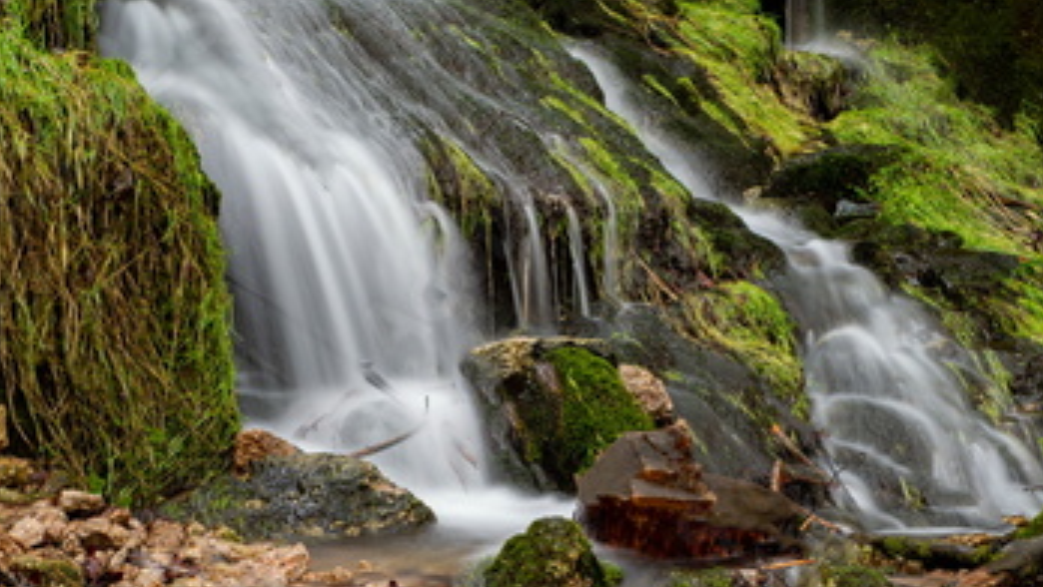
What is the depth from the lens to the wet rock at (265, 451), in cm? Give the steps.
Opposite edges: (232, 469), (297, 446)
True span parallel to the image plane ≈ 26.7 cm
Span in the image = √((297 - 232)² + (469 - 446)²) = 69 px
Focal length ≈ 1130 px
Depth = focal length × true span / span in the image = 1130 × 26.7 / 69 = 437.3 cm
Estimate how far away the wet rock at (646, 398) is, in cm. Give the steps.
Opposite edges: (623, 363), (672, 424)
True span parallel to the image plane ≈ 35.8 cm
Span in the image = √((672 - 623)² + (424 - 363)²) = 78 px
Depth = focal length × true span / span in the image = 1130 × 35.8 / 78 = 518.6 cm
